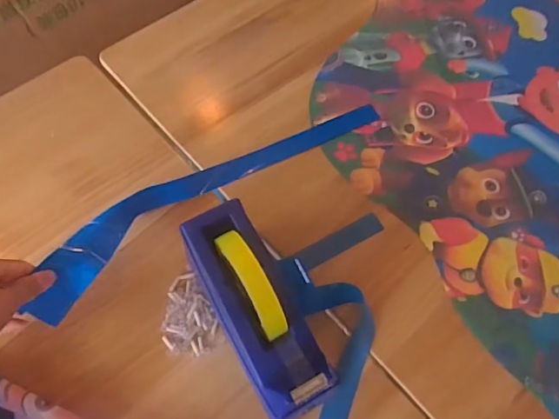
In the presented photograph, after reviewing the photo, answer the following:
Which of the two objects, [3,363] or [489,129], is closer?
[3,363]

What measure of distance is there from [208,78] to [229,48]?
0.210ft

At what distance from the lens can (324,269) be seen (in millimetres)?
560

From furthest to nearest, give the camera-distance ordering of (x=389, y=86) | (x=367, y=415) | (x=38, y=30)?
(x=38, y=30) → (x=389, y=86) → (x=367, y=415)

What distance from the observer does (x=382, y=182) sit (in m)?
0.616

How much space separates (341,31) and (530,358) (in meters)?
0.504

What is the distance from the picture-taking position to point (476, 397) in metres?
0.500

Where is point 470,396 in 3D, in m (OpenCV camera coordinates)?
(0.194, 0.190, 0.500)

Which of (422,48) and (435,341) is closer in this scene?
(435,341)

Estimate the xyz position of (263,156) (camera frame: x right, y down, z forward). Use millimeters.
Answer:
(-20, -66, 627)

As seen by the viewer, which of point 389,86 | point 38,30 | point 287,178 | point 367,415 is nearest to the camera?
point 367,415

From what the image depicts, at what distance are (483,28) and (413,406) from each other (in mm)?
565

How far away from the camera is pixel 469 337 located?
524mm

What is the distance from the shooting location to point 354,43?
0.727 metres

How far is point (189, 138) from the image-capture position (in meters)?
0.639

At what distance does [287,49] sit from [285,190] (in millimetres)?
232

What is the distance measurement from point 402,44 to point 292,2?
180mm

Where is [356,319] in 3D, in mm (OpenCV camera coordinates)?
(82, 116, 523)

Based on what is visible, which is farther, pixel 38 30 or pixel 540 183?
pixel 38 30

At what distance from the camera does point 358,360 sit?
0.512 metres

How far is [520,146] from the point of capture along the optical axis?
645 mm

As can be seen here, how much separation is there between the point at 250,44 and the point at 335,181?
0.254 m

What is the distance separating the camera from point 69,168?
62.3 cm
